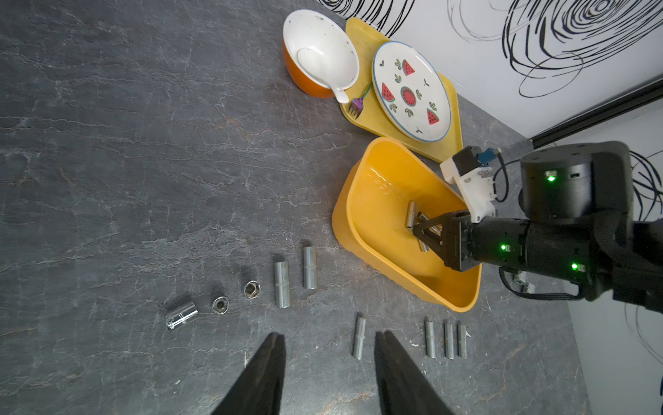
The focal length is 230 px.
Question: How far is the spoon at <311, 59> in front of your fingers, counting only the direction they point? Tell me briefly.
Answer: 36 cm or so.

Question: From the tips of the fingers, how far forward along the approach axis is the fork at <355, 108>? Tell me briefly.
Answer: 36 cm ahead.

Question: How big is the gap between the gripper tips and the bowl at <309, 29>? Tell me briefly.
Answer: About 39 cm straight-line.

Question: Distance and direction, both horizontal and vertical, from the gripper's aim to the fork at <355, 108>? Tell me briefly.
Answer: Approximately 5 cm right and 5 cm up.

